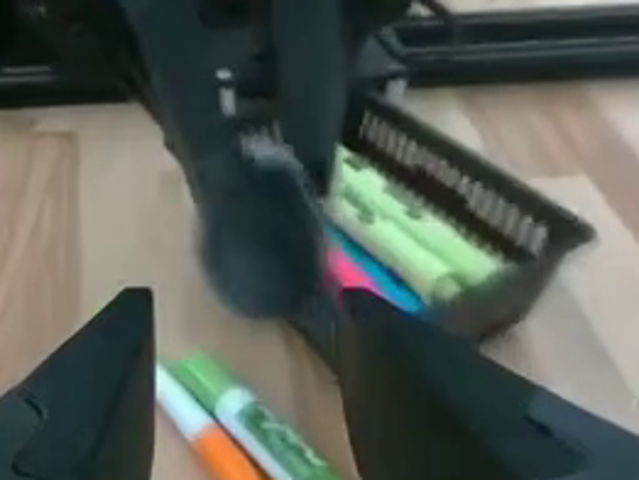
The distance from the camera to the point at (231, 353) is 33 cm.
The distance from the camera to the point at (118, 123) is 48 cm.
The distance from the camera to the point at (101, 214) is 40 cm.
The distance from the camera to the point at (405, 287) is 34 cm.
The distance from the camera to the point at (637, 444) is 7 cm.
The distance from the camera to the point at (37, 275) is 36 cm.
